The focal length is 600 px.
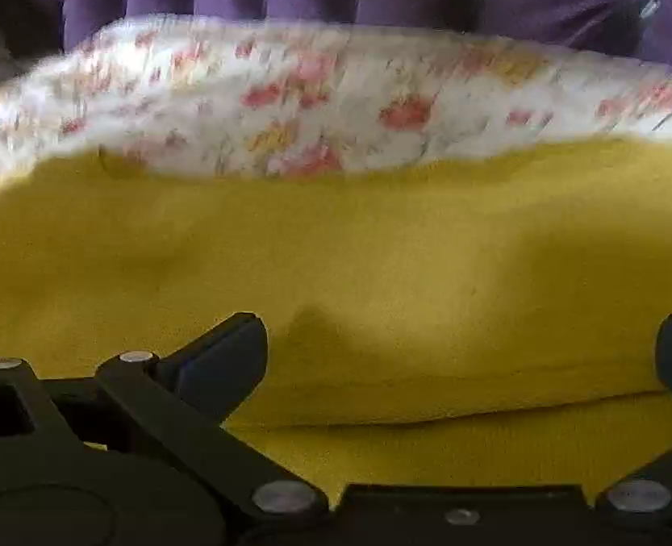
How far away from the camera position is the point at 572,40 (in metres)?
0.259

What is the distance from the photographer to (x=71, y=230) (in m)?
0.234

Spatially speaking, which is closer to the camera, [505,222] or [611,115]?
[505,222]

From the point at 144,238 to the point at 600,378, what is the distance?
165 mm

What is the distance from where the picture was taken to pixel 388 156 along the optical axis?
0.243 m

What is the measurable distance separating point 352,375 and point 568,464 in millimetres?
58

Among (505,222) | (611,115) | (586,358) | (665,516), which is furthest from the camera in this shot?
(611,115)

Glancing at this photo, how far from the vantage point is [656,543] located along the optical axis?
4.9 cm

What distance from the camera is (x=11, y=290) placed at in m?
0.210

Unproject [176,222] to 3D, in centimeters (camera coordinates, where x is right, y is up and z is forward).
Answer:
(-6.1, 1.7, 22.3)

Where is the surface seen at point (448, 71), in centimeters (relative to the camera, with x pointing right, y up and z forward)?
(5.2, 9.5, 26.9)

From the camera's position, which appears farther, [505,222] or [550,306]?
[505,222]

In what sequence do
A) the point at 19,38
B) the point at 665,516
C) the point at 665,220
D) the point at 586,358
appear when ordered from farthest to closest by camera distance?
the point at 19,38 → the point at 665,220 → the point at 586,358 → the point at 665,516

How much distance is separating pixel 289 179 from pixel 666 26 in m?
0.180

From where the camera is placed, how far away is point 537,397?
134mm

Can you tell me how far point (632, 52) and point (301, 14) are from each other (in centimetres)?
24.3

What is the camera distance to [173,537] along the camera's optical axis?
56 mm

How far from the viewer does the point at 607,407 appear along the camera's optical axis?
128mm

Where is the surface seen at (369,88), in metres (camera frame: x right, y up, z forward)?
(0.015, 0.090, 0.284)

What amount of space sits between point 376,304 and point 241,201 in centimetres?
7.9

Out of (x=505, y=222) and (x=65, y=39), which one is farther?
(x=65, y=39)

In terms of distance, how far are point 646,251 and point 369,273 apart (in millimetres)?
82

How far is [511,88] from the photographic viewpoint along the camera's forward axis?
248 mm
